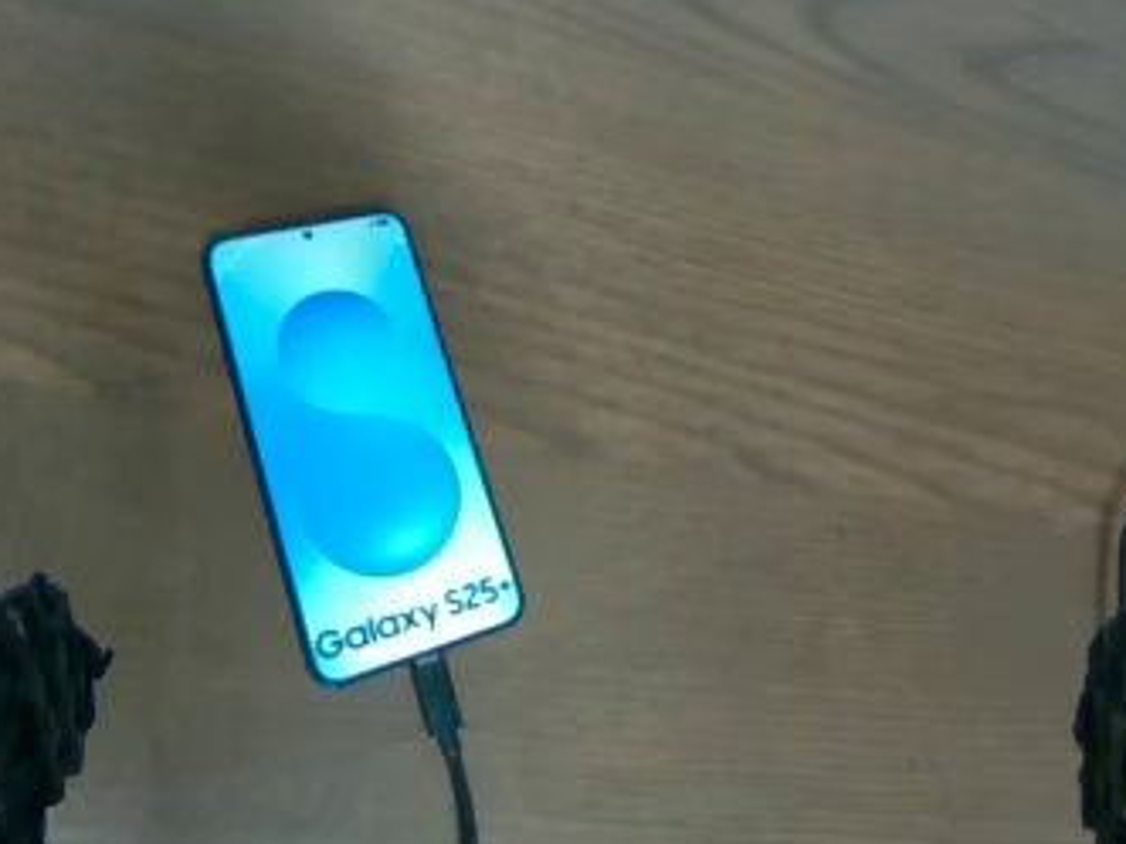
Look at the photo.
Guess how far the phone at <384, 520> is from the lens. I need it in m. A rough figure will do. 0.37
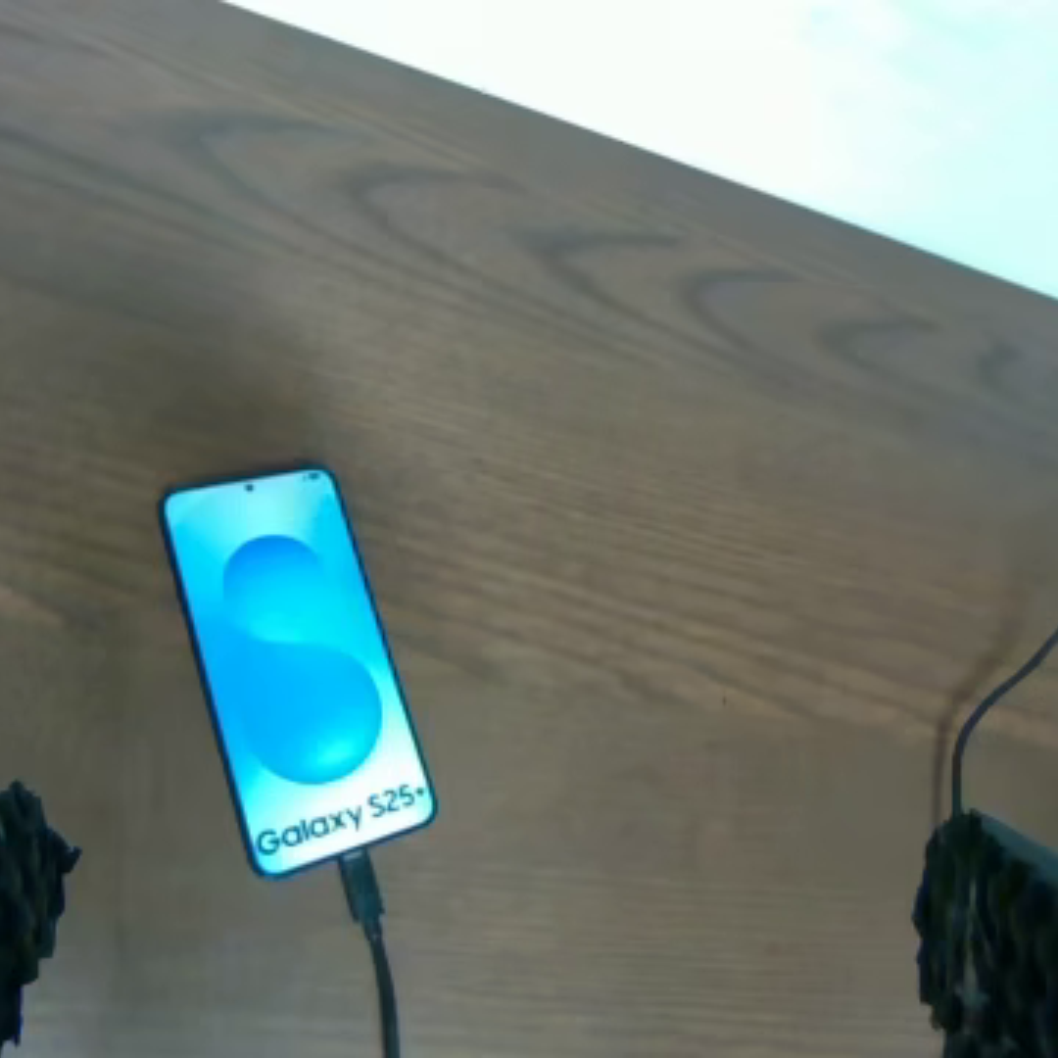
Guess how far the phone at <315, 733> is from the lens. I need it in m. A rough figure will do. 0.37
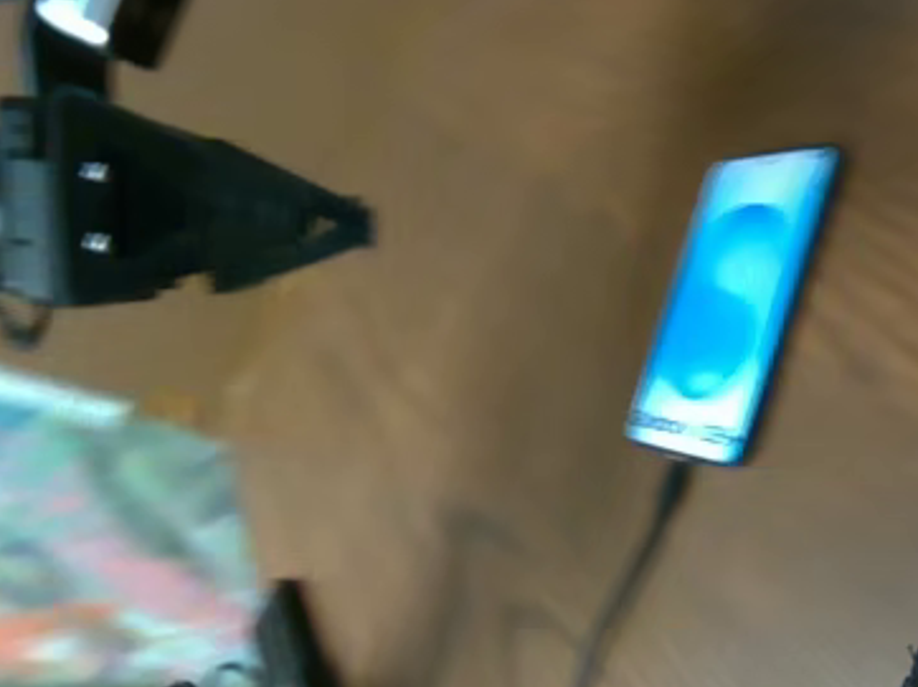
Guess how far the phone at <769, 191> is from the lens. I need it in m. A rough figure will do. 0.40
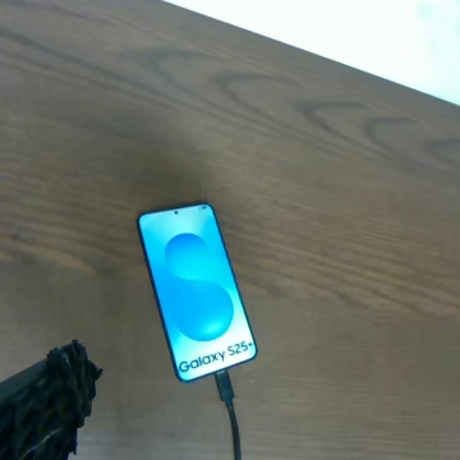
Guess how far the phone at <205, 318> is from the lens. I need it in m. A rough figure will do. 0.37
